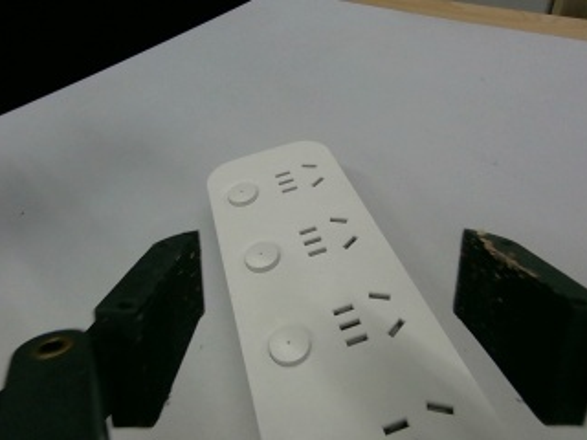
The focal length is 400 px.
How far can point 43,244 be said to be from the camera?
0.792 ft

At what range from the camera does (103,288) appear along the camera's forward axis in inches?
8.27

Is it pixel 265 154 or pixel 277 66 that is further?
pixel 277 66

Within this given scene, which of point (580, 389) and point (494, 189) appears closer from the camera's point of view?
point (580, 389)

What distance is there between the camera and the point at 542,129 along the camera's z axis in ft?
0.797

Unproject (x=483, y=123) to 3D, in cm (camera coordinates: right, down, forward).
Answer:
(12.3, -6.2, 25.6)

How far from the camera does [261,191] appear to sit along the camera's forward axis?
0.197 meters

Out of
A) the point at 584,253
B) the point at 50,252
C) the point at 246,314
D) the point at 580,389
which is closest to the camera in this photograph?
the point at 580,389

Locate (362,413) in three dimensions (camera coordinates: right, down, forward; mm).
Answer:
(21, 58, 119)

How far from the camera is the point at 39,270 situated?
227mm

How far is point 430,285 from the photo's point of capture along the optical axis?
0.181 m

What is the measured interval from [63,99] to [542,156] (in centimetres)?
40.9

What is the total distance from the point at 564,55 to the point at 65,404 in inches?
14.57

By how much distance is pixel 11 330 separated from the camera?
20.0 centimetres

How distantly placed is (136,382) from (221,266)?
0.138 m

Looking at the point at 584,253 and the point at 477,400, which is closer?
the point at 477,400

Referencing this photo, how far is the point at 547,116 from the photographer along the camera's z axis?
25.0 centimetres

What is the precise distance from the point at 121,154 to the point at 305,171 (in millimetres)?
167

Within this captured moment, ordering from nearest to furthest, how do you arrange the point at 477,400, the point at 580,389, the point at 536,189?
1. the point at 580,389
2. the point at 477,400
3. the point at 536,189

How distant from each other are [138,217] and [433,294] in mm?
175

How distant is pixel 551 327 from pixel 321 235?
10.7 centimetres

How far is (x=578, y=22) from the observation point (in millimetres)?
347

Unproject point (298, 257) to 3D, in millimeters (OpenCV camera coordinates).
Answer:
(2, 16, 165)
